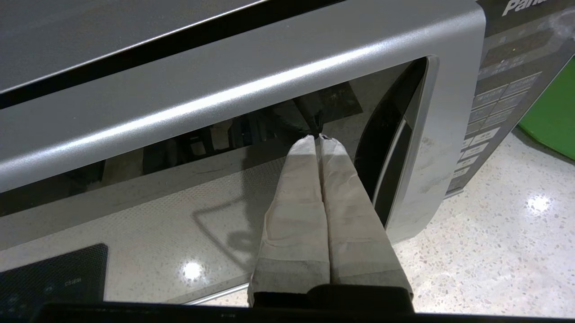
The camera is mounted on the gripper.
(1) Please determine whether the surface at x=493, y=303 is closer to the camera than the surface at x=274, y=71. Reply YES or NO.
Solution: NO.
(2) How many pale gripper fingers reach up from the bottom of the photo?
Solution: There are two pale gripper fingers.
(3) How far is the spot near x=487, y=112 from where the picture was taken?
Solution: 7 inches.
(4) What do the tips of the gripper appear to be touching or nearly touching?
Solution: A shiny, reflective panel
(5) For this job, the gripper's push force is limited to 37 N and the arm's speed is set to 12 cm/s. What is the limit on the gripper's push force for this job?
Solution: The push force is limited to 37 N.
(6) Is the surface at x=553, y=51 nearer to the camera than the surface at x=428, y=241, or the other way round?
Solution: The surface at x=553, y=51.
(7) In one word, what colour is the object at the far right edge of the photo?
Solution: Green
